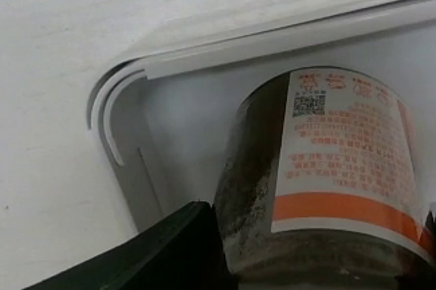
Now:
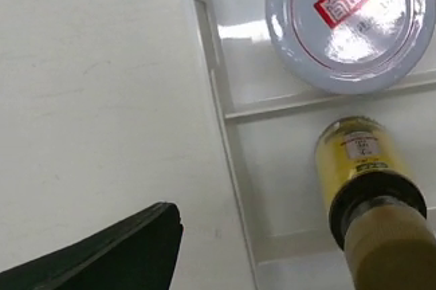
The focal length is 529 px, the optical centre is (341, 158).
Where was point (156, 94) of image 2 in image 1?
[84, 241]
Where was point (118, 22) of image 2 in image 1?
[11, 151]
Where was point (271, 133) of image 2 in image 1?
hidden
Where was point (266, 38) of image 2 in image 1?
hidden
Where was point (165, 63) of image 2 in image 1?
[91, 201]
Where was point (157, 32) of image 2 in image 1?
[73, 162]
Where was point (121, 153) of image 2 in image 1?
out of view
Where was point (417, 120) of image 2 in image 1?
out of view
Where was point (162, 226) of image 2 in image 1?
on the gripper
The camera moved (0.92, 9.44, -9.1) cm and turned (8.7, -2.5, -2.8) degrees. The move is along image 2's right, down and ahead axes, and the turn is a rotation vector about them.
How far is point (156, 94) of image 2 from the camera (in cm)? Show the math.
In image 1: (84, 241)
Lens distortion: small
With the camera's turn undone = (84, 241) rotated by (-8.7, 2.5, 2.8) degrees = (98, 311)
Parallax in y = 311 - 94 = 217 px
Pixels from centre = 311 - 158 = 153 px
Depth = (focal length * move down - pixels from centre * move ahead) / parallax = (529 * 9.44 - 153 * (-9.1)) / 217 = (4993.76 - (-1392.3)) / 217 = 6386.06 / 217 = 29.4 cm
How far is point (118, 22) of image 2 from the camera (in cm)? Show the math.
In image 1: (11, 151)
Lens distortion: small
With the camera's turn undone = (11, 151) rotated by (-8.7, 2.5, 2.8) degrees = (39, 216)
Parallax in y = 216 - 22 = 194 px
Pixels from centre = 216 - 158 = 58 px
Depth = (focal length * move down - pixels from centre * move ahead) / parallax = (529 * 9.44 - 58 * (-9.1)) / 194 = (4993.76 - (-527.8)) / 194 = 5521.56 / 194 = 28.5 cm
